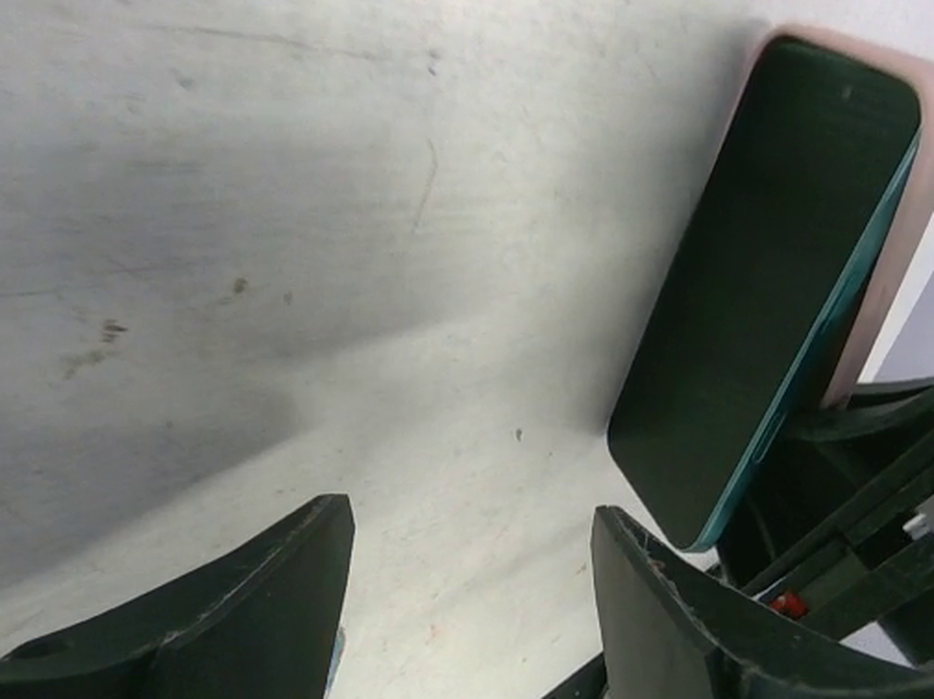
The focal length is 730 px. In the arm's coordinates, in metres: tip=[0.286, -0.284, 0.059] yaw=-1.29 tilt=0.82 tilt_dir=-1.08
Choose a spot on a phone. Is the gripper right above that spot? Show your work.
Phone: pixel (840, 141)
Going straight down, the gripper lands at: (340, 418)
Error right in the image: about 0.131 m
Error up in the image: about 0.043 m
Image right, in the arm's axes = (cos(yaw), sin(yaw)) = (cos(-1.29), sin(-1.29)) = (0.277, -0.961)
Image up, in the arm's axes = (-sin(yaw), cos(yaw)) = (0.961, 0.277)
Move = error right * image right + error up * image up = 0.131 * (0.277, -0.961) + 0.043 * (0.961, 0.277) = (0.078, -0.114) m
Goal = tip + move = (0.286, -0.284) + (0.078, -0.114) = (0.364, -0.398) m
Distance to move = sqrt(0.078^2 + (-0.114)^2) = 0.138 m
Lined up (within 0.02 m)? 0.138 >= 0.02, so no
